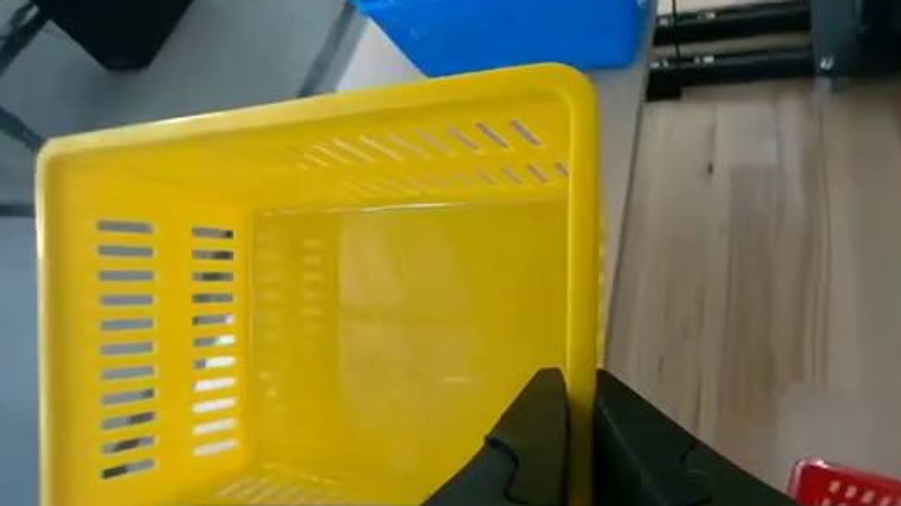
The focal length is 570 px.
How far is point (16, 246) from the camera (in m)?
2.253
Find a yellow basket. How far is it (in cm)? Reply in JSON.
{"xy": [320, 255], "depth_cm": 19.3}
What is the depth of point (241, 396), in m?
0.199
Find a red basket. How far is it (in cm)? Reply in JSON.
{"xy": [835, 487], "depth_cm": 25.9}
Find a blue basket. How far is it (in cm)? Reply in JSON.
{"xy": [468, 23], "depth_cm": 30.9}
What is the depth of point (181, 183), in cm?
17.6
